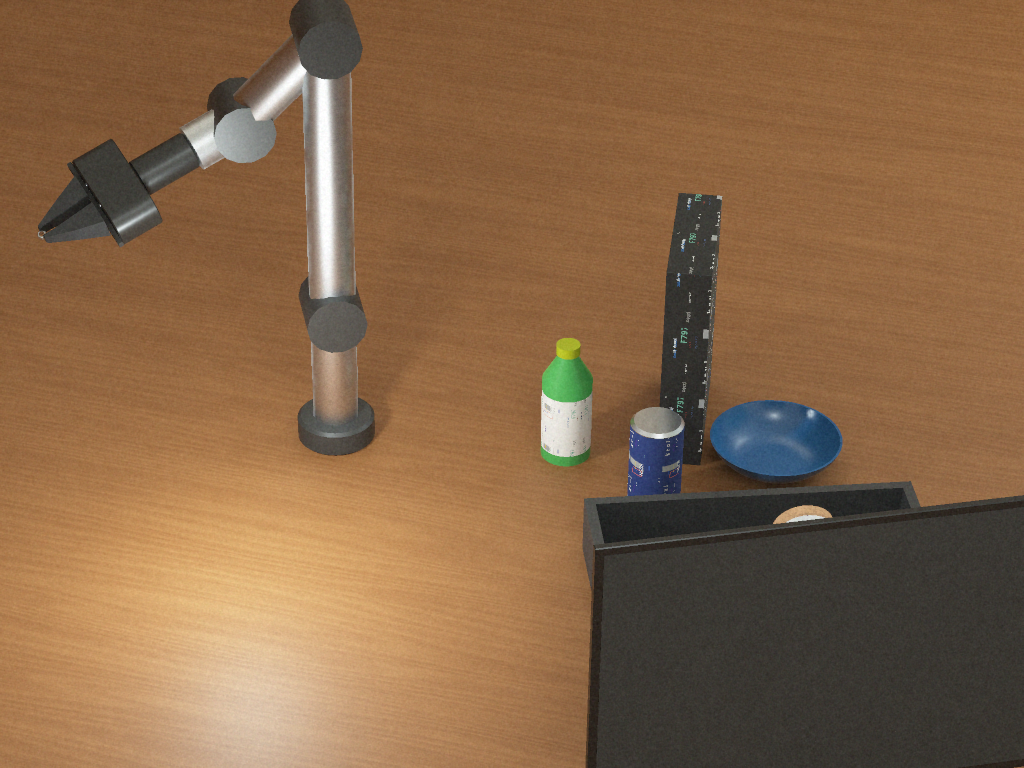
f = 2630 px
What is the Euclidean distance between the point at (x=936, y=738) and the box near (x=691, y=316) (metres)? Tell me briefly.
About 0.73 meters, straight-line.
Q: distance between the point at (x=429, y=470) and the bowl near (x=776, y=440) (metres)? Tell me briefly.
Just about 0.45 meters.
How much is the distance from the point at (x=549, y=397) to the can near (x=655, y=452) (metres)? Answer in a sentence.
They're about 0.17 meters apart.
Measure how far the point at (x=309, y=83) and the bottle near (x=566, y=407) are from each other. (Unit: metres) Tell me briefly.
Around 0.53 meters, point to point.
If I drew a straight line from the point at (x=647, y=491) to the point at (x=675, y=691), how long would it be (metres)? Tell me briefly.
Around 0.68 meters, point to point.
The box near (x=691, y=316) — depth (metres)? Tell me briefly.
3.22 meters, roughly.
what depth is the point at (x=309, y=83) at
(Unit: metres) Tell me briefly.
Somewhere near 3.09 meters.
